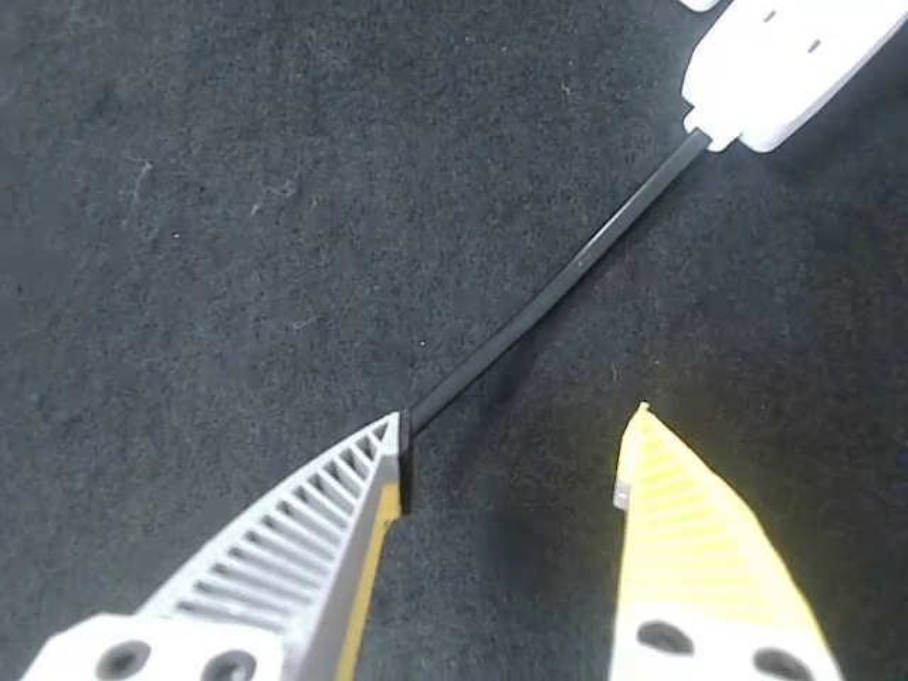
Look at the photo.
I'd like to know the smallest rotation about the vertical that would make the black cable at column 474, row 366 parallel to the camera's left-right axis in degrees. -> 44°.
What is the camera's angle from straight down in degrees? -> 13°.
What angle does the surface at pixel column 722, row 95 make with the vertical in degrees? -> 38°.
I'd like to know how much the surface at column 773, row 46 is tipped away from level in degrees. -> 20°.
